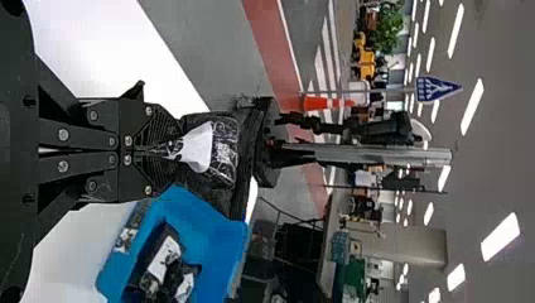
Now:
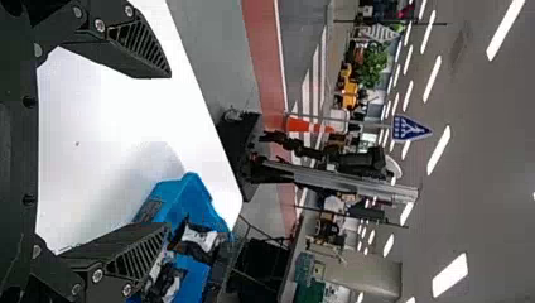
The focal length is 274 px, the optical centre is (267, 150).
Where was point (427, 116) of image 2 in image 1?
[454, 72]
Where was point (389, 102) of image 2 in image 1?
[411, 65]
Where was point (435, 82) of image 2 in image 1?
[460, 34]
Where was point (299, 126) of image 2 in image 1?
[317, 104]
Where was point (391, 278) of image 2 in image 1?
[436, 246]
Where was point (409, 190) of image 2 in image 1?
[441, 152]
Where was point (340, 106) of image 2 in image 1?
[358, 78]
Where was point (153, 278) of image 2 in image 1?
[158, 278]
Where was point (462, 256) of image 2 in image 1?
[512, 216]
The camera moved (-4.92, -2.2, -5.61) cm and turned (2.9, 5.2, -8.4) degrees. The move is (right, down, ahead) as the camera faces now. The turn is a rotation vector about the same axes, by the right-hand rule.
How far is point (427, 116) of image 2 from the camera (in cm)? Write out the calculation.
Match in image 1: (454, 72)
Lens distortion: small
With the camera's turn undone = (454, 72) rotated by (-2.9, -5.2, 8.4) degrees = (426, 115)
Parallax in x = 426 - 427 = -1 px, too small to triangulate
Depth ~ 679.4 cm
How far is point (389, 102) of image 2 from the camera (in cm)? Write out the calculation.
Match in image 1: (411, 65)
Lens distortion: small
With the camera's turn undone = (411, 65) rotated by (-2.9, -5.2, 8.4) degrees = (388, 102)
Parallax in x = 388 - 389 = -1 px, too small to triangulate
Depth ~ 1176.2 cm
